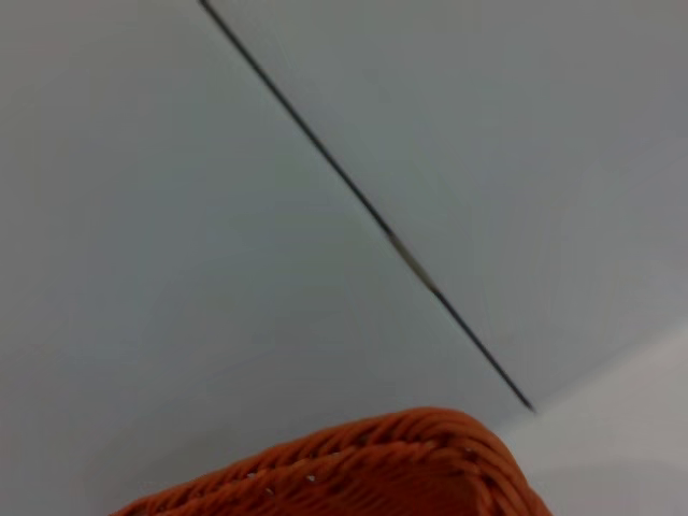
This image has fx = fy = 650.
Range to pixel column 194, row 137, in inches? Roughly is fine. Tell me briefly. Looks like 12 in.
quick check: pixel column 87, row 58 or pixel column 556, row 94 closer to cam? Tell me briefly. Pixel column 87, row 58 is closer to the camera.
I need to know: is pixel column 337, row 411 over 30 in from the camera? Nope
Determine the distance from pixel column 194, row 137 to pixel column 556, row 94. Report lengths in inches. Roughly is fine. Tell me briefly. I get 7 in.
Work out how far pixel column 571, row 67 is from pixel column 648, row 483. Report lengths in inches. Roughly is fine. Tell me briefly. 9 in
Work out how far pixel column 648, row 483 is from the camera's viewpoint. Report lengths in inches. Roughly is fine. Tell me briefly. I'd say 15 in.
